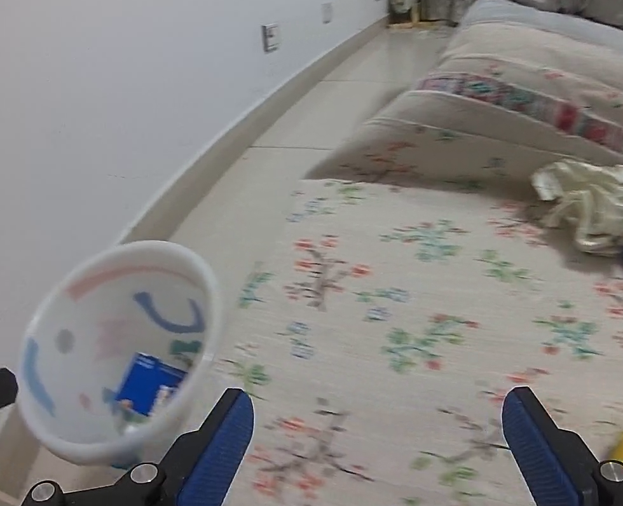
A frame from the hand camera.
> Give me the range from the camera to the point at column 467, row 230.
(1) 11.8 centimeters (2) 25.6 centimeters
2
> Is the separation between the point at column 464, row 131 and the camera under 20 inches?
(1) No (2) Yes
2
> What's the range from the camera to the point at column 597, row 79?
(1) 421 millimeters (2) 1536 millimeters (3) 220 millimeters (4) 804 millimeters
3
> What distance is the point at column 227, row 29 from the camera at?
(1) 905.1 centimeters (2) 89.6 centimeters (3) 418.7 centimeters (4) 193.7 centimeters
2
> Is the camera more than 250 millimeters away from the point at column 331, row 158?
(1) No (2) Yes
2
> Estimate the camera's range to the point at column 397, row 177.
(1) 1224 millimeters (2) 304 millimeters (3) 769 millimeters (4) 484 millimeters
2
